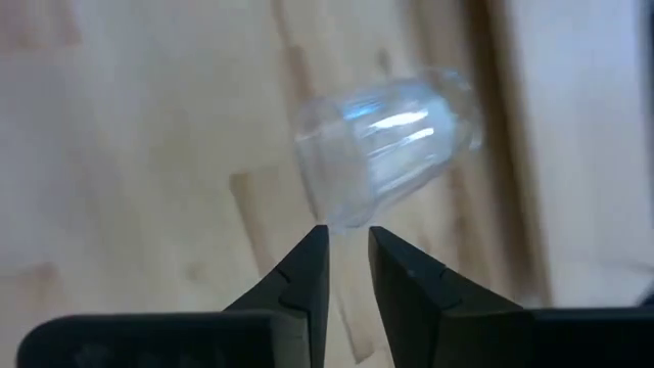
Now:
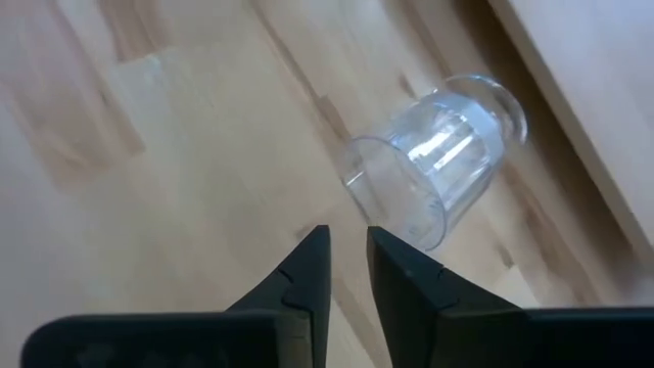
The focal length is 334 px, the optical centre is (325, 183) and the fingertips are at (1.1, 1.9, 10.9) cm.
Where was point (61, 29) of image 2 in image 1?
out of view
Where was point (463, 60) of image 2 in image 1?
[447, 50]
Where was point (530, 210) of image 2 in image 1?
[462, 217]
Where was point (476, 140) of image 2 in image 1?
[430, 136]
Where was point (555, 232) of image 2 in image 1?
[477, 240]
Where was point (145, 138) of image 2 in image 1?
[83, 26]
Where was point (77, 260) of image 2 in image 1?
out of view
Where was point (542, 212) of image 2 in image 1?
[472, 220]
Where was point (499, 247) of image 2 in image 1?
[424, 241]
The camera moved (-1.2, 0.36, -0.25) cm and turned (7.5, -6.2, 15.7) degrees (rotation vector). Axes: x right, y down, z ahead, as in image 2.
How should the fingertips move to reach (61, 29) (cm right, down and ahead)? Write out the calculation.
Same point in image 1: out of view, so can't triangulate
Estimated depth: about 16.9 cm
Right of the camera: about -13.5 cm
Down from the camera: about -7.9 cm
Offset = (right, down, depth) - fingertips = (-13.5, -7.9, 16.9) - (1.1, 1.9, 10.9) = (-14.6, -9.8, 6.0) cm
Between the fingers? no
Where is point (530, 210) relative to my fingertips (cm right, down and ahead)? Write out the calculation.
Same point in image 1: (462, 217)
Lens distortion: small, but there's too little parallax to triangulate reliably
Estimated depth: about 25.9 cm
Right of the camera: about 16.1 cm
Down from the camera: about 2.1 cm
Offset = (right, down, depth) - fingertips = (16.1, 2.1, 25.9) - (1.1, 1.9, 10.9) = (15.0, 0.2, 15.0) cm
Between the fingers? no
